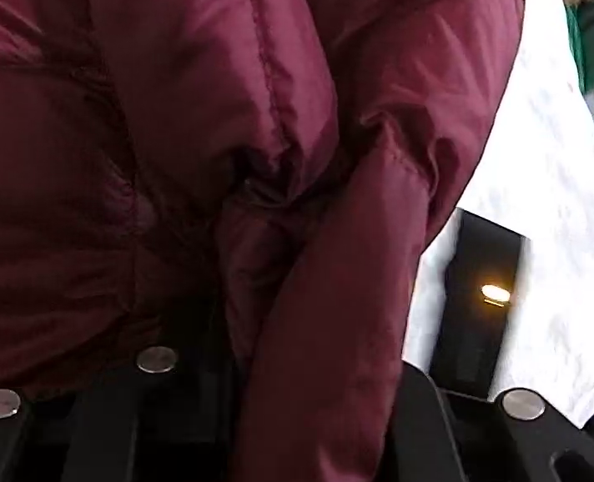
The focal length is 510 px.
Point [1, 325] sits 4.8in from the camera.
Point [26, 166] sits 4.8in from the camera.
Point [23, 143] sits 4.8in from the camera.
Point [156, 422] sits 3.1in from the camera.
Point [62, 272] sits 5.0in from the camera.
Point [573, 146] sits 17.9in from the camera.
